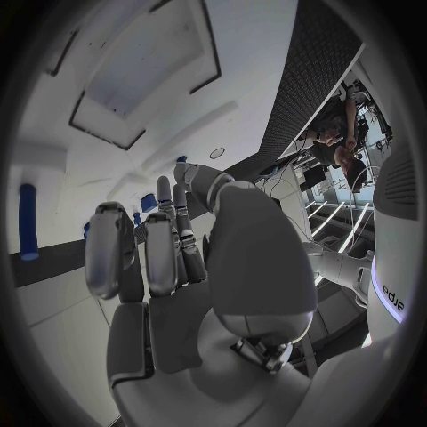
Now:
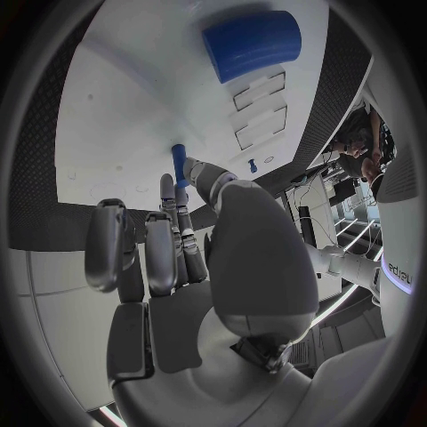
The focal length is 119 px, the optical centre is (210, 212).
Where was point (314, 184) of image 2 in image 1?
[285, 175]
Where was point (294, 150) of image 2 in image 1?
[259, 137]
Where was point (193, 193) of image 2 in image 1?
hidden
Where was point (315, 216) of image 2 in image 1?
[286, 205]
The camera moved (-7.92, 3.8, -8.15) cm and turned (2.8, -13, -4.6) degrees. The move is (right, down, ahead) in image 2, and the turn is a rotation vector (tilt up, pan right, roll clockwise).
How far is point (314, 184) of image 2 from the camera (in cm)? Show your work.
Match in image 1: (285, 175)
Lens distortion: too large to triangulate
Estimated depth ≈ 107.7 cm
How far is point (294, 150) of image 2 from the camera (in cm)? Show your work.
Match in image 1: (259, 137)
Lens distortion: too large to triangulate
Estimated depth ≈ 23.8 cm
